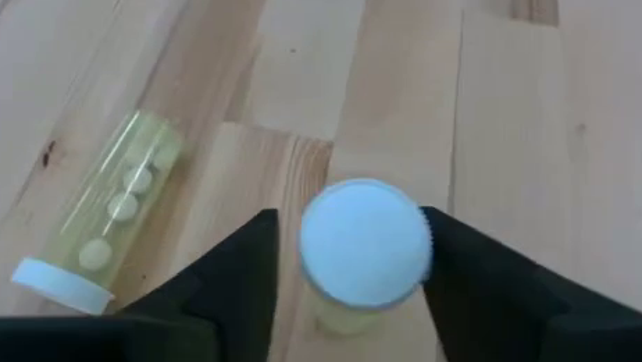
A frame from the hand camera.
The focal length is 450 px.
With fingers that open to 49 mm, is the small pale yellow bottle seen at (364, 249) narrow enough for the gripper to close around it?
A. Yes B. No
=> A.
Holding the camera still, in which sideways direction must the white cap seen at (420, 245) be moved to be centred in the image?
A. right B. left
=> B.
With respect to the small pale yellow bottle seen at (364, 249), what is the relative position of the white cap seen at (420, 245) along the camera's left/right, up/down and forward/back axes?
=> 11 mm right, 1 mm up, 1 mm forward.
